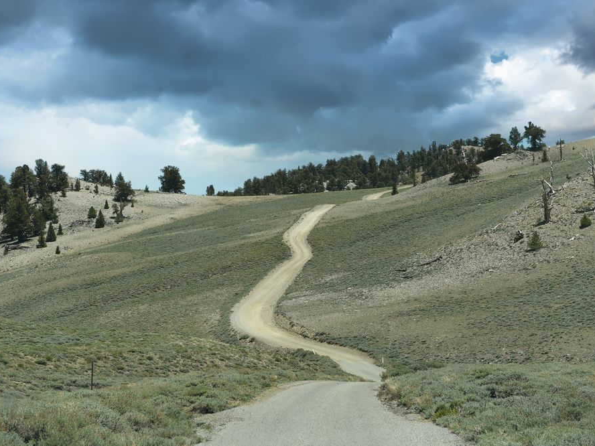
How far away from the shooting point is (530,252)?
4389cm

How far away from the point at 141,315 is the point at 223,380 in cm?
3320

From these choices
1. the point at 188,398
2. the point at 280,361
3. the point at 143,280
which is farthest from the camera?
the point at 143,280

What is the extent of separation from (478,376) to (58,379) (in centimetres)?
1596

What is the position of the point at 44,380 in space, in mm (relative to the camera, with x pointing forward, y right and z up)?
(17148, -9711, -6041)

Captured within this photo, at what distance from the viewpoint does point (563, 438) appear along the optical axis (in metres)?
8.19

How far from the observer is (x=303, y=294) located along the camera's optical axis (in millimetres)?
50055

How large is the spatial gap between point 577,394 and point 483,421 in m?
2.86

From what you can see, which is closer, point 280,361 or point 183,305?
point 280,361

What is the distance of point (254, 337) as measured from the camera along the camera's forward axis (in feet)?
123

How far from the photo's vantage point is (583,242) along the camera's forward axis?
41.7m

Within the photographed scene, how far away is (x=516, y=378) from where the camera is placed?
14443 mm

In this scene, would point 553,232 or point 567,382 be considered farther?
point 553,232

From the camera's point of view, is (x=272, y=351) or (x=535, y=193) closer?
(x=272, y=351)

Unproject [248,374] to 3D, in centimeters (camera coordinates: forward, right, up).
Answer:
(2243, -246, -767)

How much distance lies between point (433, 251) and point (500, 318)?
21654 millimetres

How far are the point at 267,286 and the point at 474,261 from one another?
958 inches

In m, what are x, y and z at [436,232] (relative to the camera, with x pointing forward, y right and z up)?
(61.93, 19.64, -1.39)

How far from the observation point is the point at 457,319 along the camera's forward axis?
34627 millimetres

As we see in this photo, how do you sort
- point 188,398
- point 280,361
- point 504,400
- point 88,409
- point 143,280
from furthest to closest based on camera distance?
1. point 143,280
2. point 280,361
3. point 188,398
4. point 504,400
5. point 88,409

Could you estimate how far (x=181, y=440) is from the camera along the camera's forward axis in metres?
10.1

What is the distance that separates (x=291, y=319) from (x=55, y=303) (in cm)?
3142

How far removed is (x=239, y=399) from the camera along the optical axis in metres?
15.7
